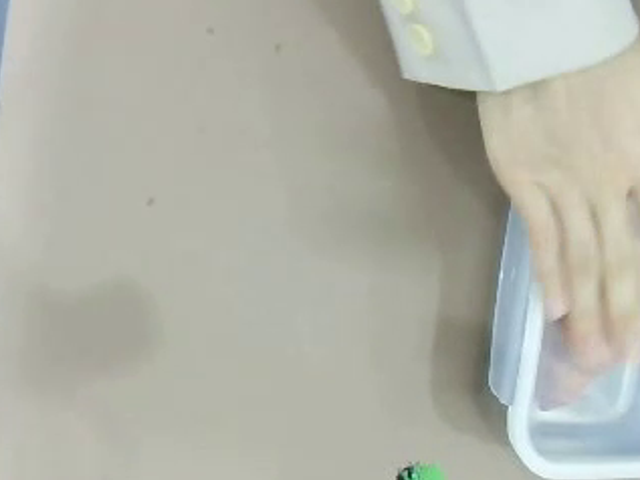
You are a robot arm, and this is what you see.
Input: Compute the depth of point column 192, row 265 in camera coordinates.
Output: 34.3 cm
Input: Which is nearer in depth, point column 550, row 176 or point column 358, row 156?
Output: point column 550, row 176
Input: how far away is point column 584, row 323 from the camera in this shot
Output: 31.5 cm
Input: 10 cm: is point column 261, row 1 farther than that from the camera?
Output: yes
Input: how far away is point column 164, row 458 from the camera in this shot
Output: 34.4 cm
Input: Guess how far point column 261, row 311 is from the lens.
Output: 35.2 cm
